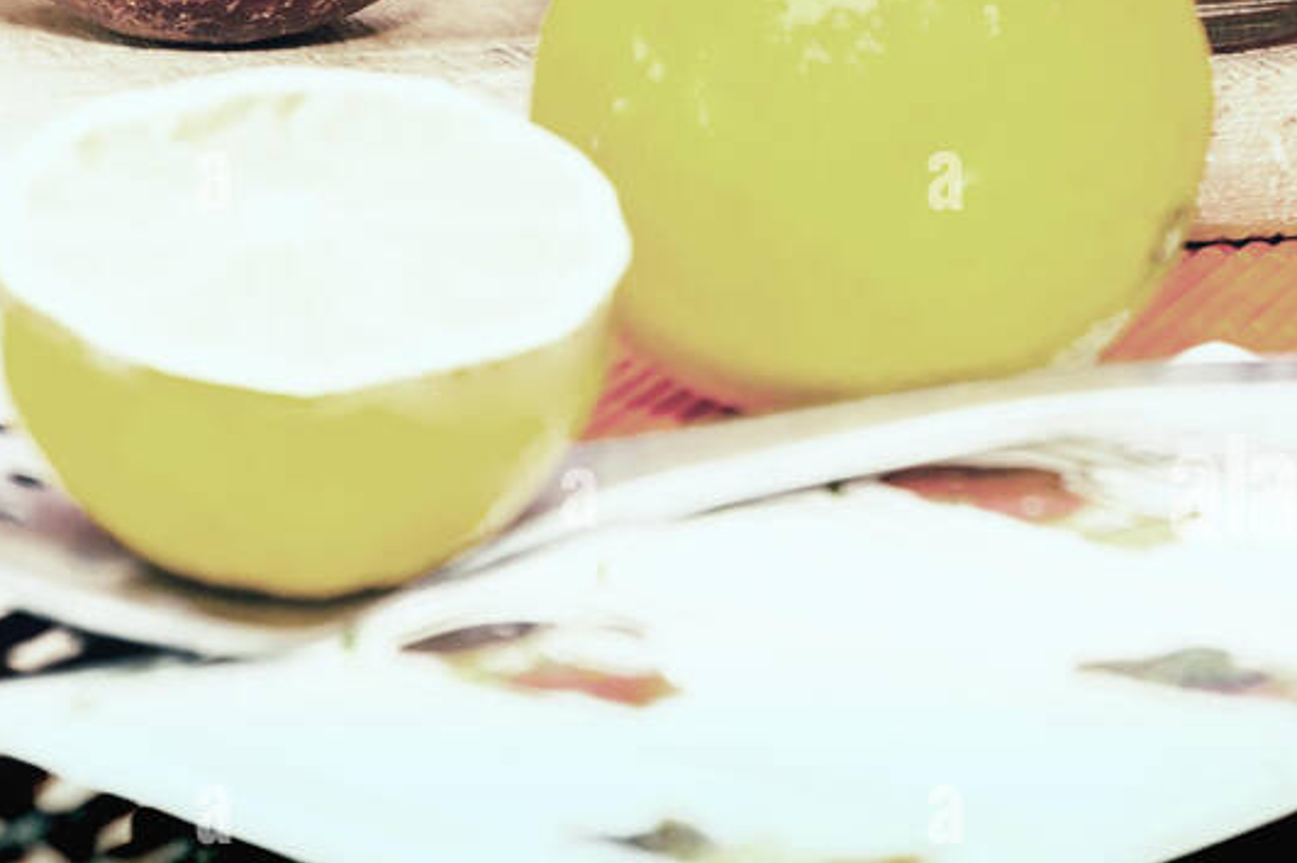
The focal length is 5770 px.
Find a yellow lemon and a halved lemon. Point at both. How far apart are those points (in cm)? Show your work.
Yellow lemon: pixel (876, 93), depth ~ 47.9 cm
Halved lemon: pixel (301, 320), depth ~ 45.4 cm
Difference across the image ~ 5.0 cm
Depth difference = 47.9 - 45.4 = 2.5 cm
Total distance = sqrt(difference across the image**2 + depth difference**2) = sqrt(5.0**2 + 2.5**2) = 5.6 cm
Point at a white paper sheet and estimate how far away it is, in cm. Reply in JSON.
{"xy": [981, 659], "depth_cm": 43.6}
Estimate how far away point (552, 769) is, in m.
0.423
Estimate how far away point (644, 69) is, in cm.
48.8
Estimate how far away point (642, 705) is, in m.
0.431
